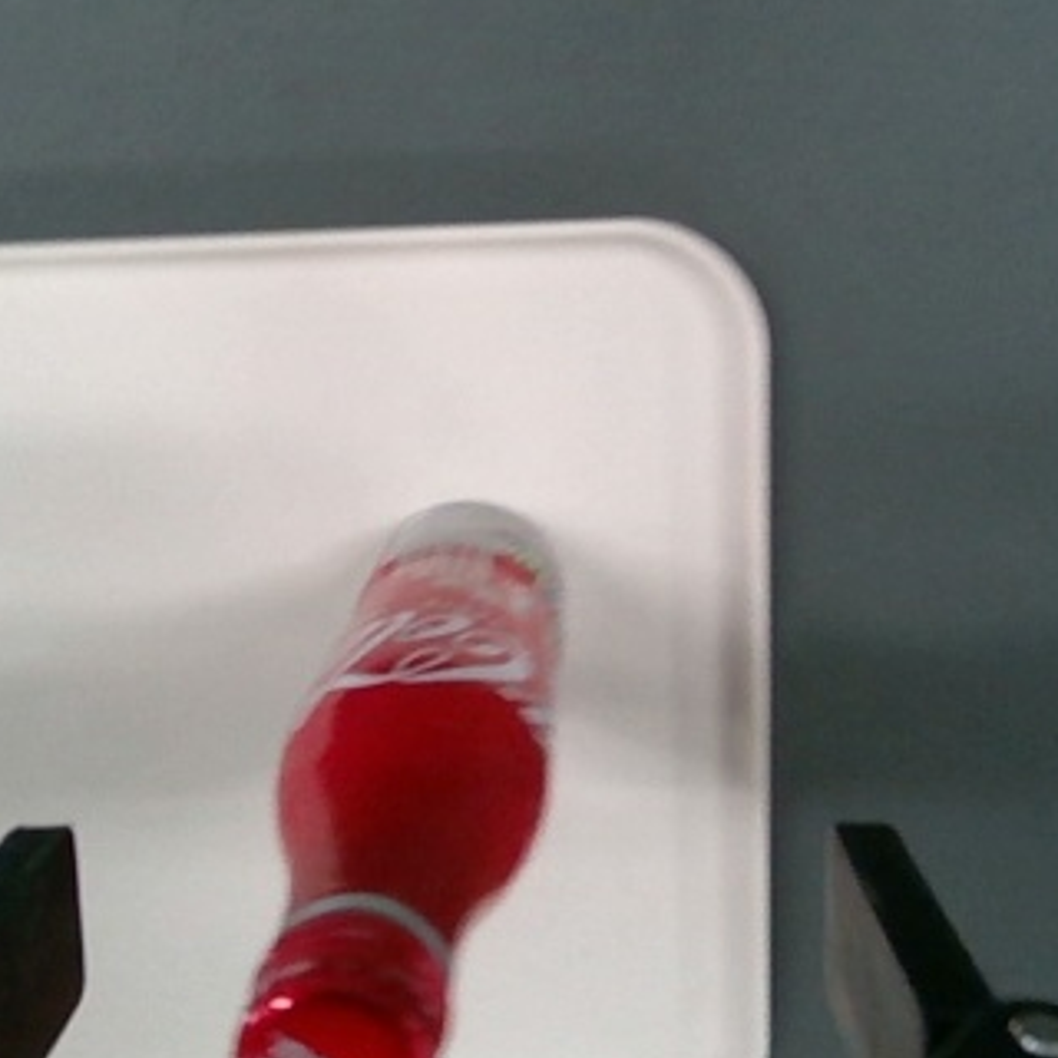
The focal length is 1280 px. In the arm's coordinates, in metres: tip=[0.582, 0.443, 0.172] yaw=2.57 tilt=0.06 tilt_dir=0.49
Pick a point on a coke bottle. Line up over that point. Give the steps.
Coke bottle: at (405, 874)
Where the gripper would land: (507, 494)
Offset right in the picture ≈ -0.007 m
Offset up in the picture ≈ -0.013 m
Picture right, in the arm's axes = (cos(yaw), sin(yaw)) = (cos(2.57), sin(2.57)) = (-0.841, 0.541)
Picture up, in the arm's axes = (-sin(yaw), cos(yaw)) = (-0.541, -0.841)
Move = offset right * picture right + offset up * picture up = -0.007 * (-0.841, 0.541) + (-0.013) * (-0.541, -0.841) = (0.013, 0.007) m
Goal = tip + move = (0.582, 0.443) + (0.013, 0.007) = (0.595, 0.450) m
Distance to move = sqrt(0.013^2 + 0.007^2) = 0.015 m
Lined up before moving (within 0.02 m)? 0.015 < 0.02, so yes
